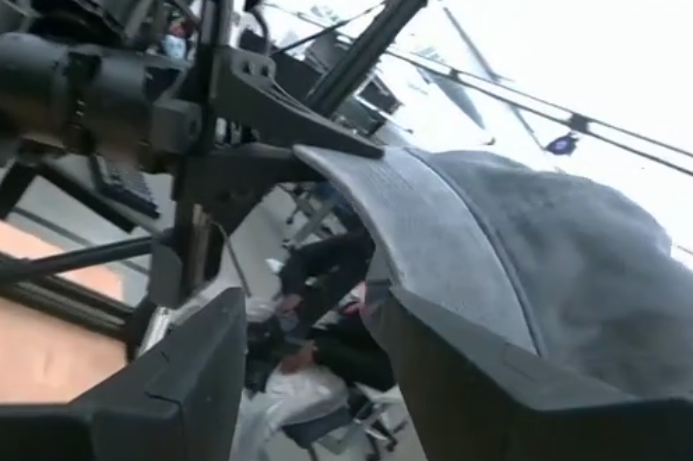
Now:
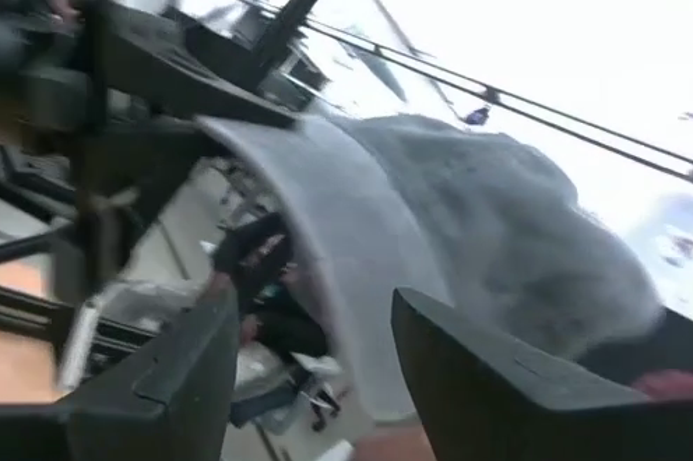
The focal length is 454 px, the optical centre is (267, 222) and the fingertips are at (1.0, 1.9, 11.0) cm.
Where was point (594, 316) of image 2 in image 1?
[686, 361]
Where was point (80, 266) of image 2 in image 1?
[176, 271]
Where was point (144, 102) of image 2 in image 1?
[238, 128]
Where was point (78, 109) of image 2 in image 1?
[192, 135]
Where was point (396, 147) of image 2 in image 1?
[474, 179]
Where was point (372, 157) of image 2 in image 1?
[451, 187]
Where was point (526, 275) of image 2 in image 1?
[606, 312]
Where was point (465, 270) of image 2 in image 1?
[542, 302]
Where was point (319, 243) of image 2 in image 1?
[400, 267]
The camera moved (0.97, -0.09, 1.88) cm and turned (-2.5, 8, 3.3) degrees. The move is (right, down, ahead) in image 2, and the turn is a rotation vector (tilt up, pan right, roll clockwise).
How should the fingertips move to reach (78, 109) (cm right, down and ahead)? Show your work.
Same point in image 1: (192, 135)
Lens distortion: small
Without the rotation = (192, 135) rotated by (2.5, -8, -3.3) degrees = (118, 117)
Parallax in x = 118 - 78 = 40 px
Pixels from centre = 118 - 267 = -149 px
Depth = (focal length * move right - pixels from centre * move ahead) / parallax = (454 * 0.97 - (-149) * 1.88) / 40 = (440.38 - (-280.12)) / 40 = 720.5 / 40 = 18.0 cm
Right of the camera = (x - centre x) * depth / focal length = (78 - 267) * 18.0 / 454 = -7.5 cm
Down from the camera = (y - centre y) * depth / focal length = (109 - 222) * 18.0 / 454 = -4.5 cm
Offset = (right, down, depth) - fingertips = (-7.5, -4.5, 18.0) - (1.0, 1.9, 11.0) = (-8.5, -6.4, 7.0) cm
Between the fingers? no
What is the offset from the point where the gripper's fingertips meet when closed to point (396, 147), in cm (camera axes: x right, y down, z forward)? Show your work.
Same point in image 1: (474, 179)
Lens distortion: small
Without the rotation = (474, 179) rotated by (2.5, -8, -3.3) degrees = (399, 152)
Parallax in y = 152 - 147 = 5 px, too small to triangulate
Estimated depth: about 19.9 cm
Right of the camera = (x - centre x) * depth / focal length = (396 - 267) * 19.9 / 454 = 5.7 cm
Down from the camera = (y - centre y) * depth / focal length = (147 - 222) * 19.9 / 454 = -3.3 cm
Offset = (right, down, depth) - fingertips = (5.7, -3.3, 19.9) - (1.0, 1.9, 11.0) = (4.7, -5.2, 8.9) cm
Between the fingers? no
